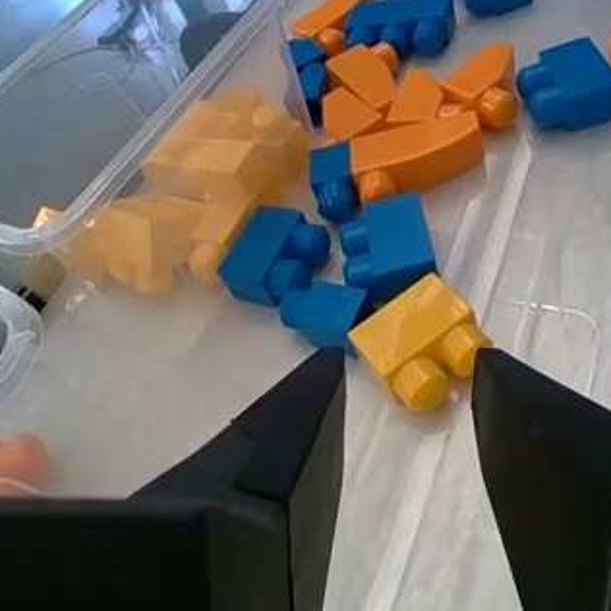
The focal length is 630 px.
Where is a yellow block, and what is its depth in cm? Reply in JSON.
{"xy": [418, 337], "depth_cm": 34.2}
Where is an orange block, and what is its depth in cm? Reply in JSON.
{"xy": [478, 86], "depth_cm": 46.5}
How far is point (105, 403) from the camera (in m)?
0.422
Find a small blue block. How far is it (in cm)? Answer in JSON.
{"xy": [385, 236], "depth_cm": 39.8}
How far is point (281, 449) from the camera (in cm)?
6.9
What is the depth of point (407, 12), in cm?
56.1
